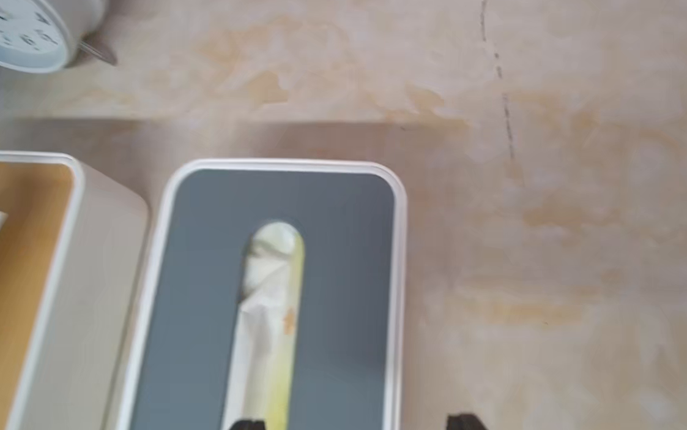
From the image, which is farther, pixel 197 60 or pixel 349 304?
pixel 197 60

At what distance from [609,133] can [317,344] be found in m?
0.211

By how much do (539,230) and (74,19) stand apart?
1.046ft

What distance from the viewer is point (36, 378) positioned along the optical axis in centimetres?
20.4

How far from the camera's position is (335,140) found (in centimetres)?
27.7

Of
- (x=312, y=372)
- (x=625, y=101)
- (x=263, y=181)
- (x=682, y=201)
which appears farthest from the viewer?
(x=625, y=101)

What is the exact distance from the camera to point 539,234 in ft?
0.784

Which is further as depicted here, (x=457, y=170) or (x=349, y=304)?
(x=457, y=170)

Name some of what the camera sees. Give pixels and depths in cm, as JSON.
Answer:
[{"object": "grey-lidded box", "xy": [331, 299], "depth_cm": 18.7}]

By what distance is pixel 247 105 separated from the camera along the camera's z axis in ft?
0.972

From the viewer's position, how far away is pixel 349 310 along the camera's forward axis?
184 mm

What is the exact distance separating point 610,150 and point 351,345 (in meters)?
0.193

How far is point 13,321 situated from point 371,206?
0.191 m

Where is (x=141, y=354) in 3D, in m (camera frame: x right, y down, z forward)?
(-0.094, 0.061, 0.193)

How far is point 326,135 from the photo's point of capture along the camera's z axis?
0.280 metres

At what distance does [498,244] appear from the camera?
0.241 metres

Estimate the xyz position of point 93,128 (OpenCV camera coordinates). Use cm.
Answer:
(-18.7, -6.0, 31.1)

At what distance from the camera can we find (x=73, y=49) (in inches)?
11.23
